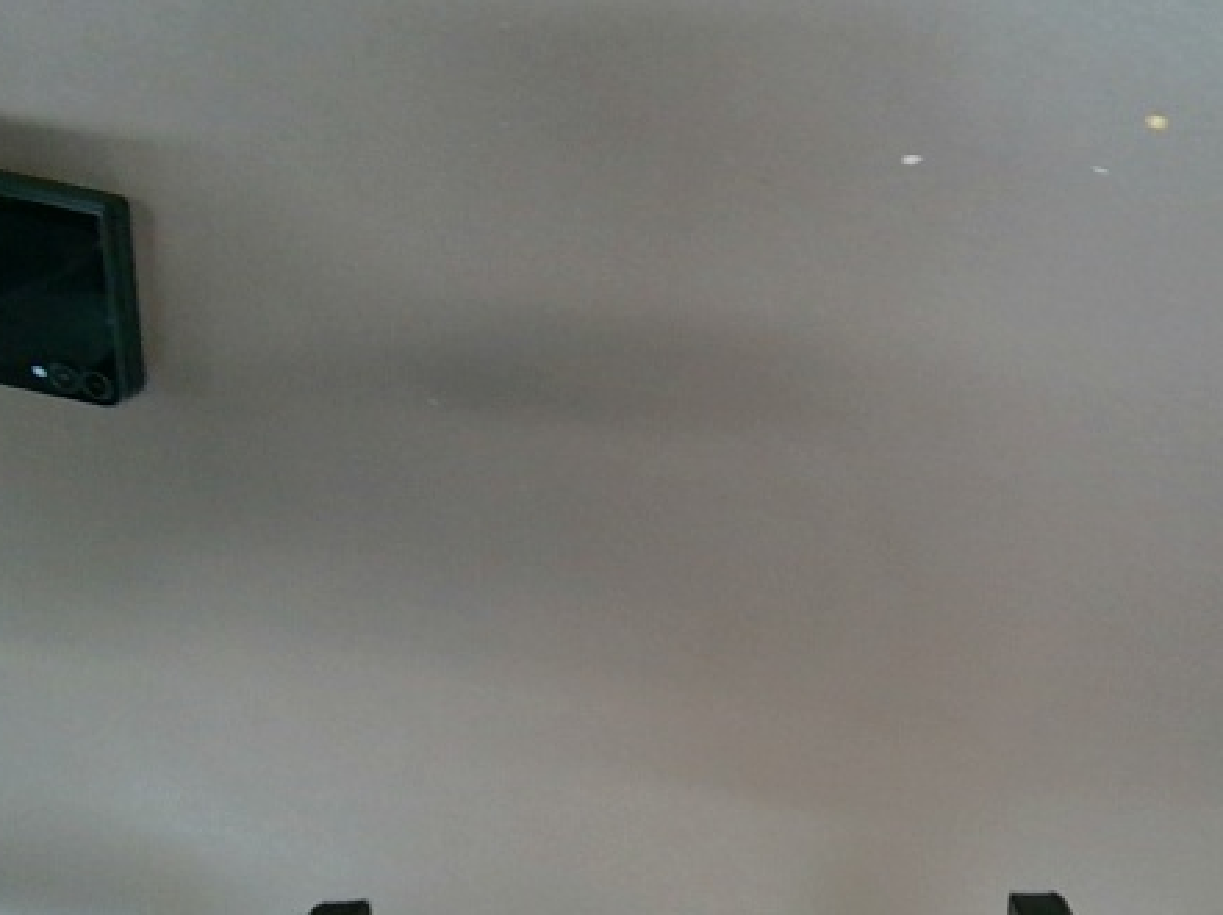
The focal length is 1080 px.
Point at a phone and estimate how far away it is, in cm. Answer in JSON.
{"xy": [31, 256], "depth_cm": 40.0}
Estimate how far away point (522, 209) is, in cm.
38.7
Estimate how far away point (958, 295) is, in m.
0.384
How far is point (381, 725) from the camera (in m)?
0.508
